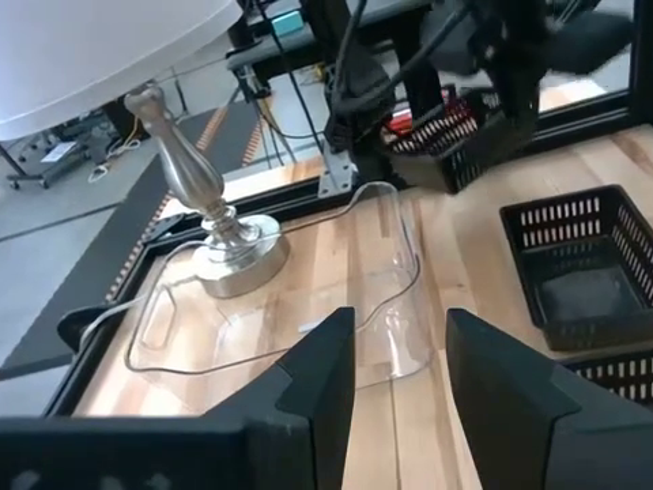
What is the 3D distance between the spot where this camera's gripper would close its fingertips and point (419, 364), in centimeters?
30.9

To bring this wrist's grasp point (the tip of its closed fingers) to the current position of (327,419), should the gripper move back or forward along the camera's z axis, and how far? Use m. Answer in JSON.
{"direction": "back", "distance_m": 0.040}

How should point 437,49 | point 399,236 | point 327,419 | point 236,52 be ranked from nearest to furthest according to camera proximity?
point 327,419, point 437,49, point 399,236, point 236,52

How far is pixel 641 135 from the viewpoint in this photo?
0.53 meters

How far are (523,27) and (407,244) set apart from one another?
0.27 meters

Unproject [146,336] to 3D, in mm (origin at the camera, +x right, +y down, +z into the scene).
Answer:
(-224, 115, 567)

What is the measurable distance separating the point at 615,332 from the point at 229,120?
371.3 centimetres

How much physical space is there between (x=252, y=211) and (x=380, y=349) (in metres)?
0.35

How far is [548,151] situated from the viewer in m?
0.57

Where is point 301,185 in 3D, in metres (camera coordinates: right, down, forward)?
(-0.038, -0.093, 0.700)

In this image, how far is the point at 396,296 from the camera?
472 mm

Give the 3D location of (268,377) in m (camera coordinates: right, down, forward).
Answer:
(-0.009, 0.021, 0.070)

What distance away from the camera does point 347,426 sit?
0.293 feet

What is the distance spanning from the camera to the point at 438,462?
32.5cm

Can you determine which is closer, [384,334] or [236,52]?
[384,334]

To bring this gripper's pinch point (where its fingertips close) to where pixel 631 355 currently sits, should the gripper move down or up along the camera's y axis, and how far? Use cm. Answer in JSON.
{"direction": "down", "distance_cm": 5.5}

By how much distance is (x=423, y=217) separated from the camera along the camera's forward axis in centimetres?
56.2

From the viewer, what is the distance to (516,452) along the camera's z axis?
2.62 inches

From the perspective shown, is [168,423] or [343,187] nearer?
[168,423]

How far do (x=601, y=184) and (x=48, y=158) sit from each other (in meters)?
4.82

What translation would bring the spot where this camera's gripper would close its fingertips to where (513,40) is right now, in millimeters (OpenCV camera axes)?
(123, -176, 216)

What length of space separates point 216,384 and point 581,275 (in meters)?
0.38

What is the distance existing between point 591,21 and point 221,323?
472 millimetres

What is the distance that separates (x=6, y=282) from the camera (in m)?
2.87

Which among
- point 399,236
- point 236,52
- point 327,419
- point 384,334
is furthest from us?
point 236,52

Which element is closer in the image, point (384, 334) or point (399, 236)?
point (384, 334)

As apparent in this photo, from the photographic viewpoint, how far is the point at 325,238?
1.963ft
